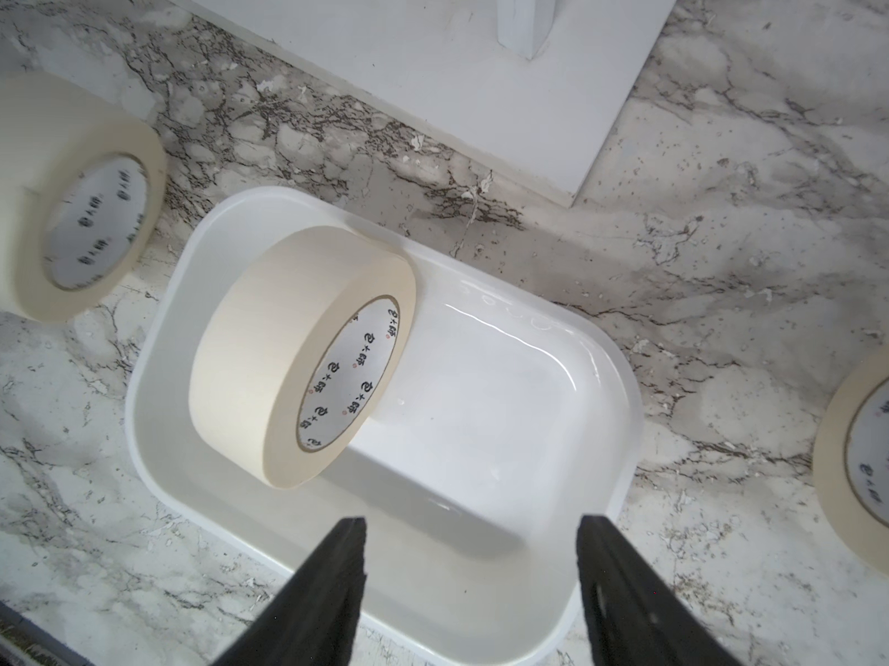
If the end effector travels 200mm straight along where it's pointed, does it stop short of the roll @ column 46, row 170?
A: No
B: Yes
A
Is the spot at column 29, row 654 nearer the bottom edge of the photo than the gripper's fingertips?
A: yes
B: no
A
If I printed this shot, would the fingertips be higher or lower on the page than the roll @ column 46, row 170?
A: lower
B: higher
A
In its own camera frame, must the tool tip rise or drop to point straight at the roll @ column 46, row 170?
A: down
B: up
B
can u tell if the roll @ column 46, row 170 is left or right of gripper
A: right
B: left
B
